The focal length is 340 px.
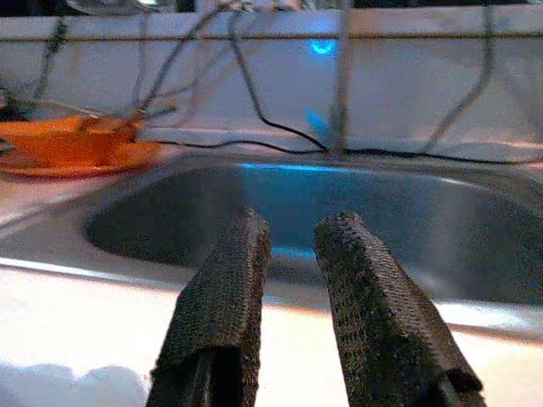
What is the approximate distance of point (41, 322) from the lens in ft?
0.567

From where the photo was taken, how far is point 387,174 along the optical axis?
50.3cm

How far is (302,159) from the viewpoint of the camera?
1.839 ft

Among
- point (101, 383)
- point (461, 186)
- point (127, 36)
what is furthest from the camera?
point (127, 36)

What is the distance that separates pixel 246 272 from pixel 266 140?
55.7 centimetres

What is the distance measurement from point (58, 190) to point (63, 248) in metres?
0.175

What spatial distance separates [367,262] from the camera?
0.238 feet

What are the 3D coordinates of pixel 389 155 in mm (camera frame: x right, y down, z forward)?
(203, -74, 576)

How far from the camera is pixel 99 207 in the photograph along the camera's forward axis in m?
0.348

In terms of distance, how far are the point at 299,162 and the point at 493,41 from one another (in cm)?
33.2

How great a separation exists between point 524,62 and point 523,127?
0.097m

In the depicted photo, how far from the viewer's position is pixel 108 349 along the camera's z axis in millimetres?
155

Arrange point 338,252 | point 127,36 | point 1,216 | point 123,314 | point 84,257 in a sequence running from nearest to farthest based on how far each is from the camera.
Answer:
point 338,252 → point 123,314 → point 84,257 → point 1,216 → point 127,36

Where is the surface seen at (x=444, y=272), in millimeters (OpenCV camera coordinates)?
(247, 104, 478)

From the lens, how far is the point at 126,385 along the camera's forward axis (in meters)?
0.136

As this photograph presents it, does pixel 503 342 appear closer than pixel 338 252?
No

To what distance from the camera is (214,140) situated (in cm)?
64.4

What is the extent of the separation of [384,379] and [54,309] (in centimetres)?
18.5

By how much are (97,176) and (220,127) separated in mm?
256

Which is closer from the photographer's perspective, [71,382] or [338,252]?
[338,252]

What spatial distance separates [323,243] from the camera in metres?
0.098

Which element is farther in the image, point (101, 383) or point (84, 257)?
point (84, 257)

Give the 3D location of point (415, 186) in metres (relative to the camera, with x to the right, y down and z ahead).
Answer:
(0.211, -0.019, 0.491)
